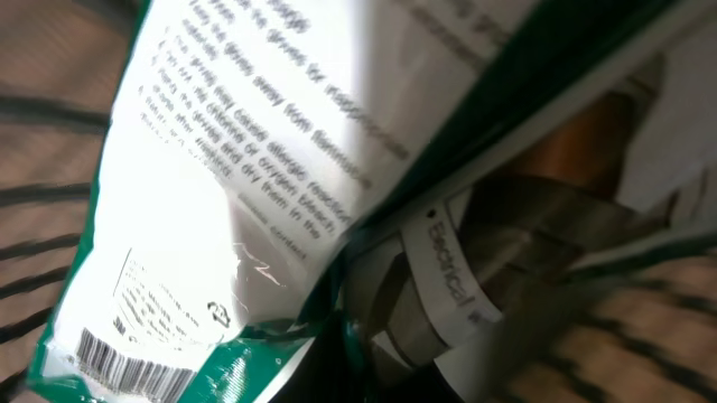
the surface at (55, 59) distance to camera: 0.228 metres
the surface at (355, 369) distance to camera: 0.071 metres
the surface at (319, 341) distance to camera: 0.073 metres
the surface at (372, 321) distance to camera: 0.070 metres
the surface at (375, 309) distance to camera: 0.069 metres
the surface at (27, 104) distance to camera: 0.230 metres
